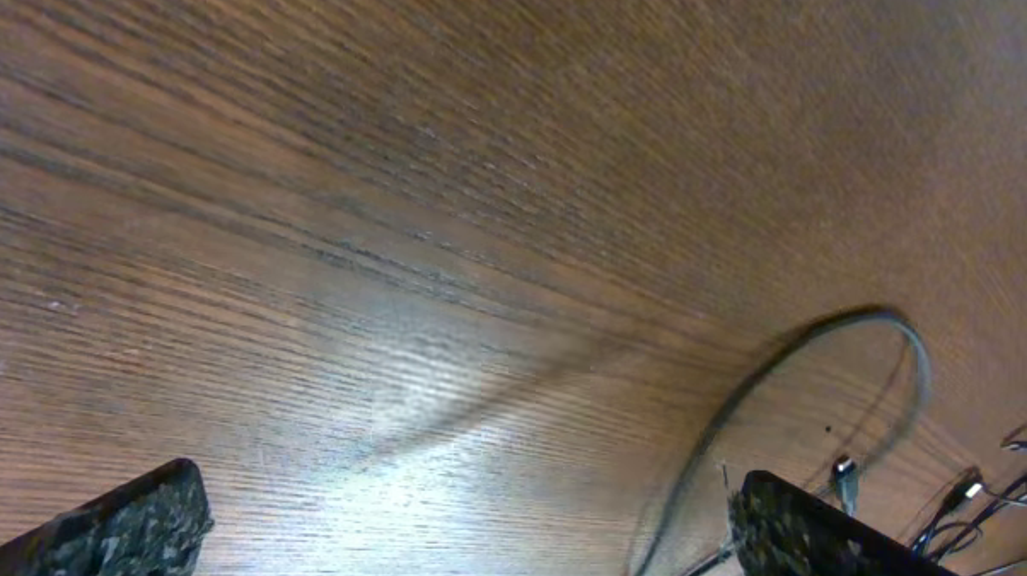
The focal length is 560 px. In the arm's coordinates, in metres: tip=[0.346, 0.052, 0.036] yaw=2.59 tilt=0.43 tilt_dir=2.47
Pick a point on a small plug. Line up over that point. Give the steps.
Small plug: at (843, 474)
Where the gripper would land: (394, 346)
Error right in the picture ≈ 0.250 m
Error up in the picture ≈ -0.158 m
Picture right, in the arm's axes = (cos(yaw), sin(yaw)) = (cos(2.59), sin(2.59)) = (-0.852, 0.524)
Picture up, in the arm's axes = (-sin(yaw), cos(yaw)) = (-0.524, -0.852)
Move = error right × picture right + error up × picture up = 0.250 × (-0.852, 0.524) + (-0.158) × (-0.524, -0.852) = (-0.130, 0.266) m
New position = tip + move = (0.346, 0.052) + (-0.130, 0.266) = (0.216, 0.318) m
Distance to move = √((-0.130)² + 0.266²) = 0.296 m
Lined up before moving (within 0.02 m)? 0.296 ≥ 0.02, so no
